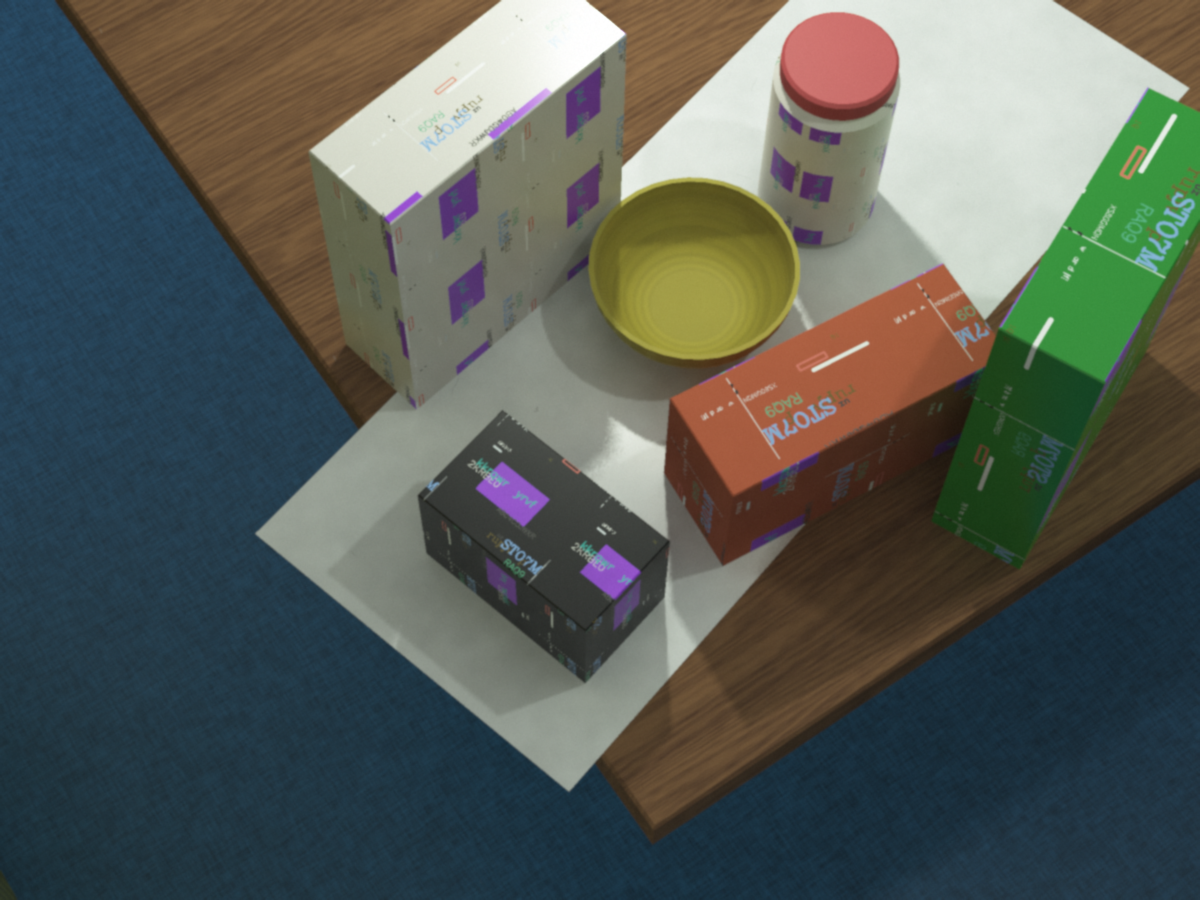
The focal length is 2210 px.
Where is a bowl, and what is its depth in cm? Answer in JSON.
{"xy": [694, 272], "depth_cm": 131.0}
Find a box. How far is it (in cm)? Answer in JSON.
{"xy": [1077, 333], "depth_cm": 104.3}
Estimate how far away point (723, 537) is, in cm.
120.1
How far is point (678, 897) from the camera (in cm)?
207.8
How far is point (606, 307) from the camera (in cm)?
127.1
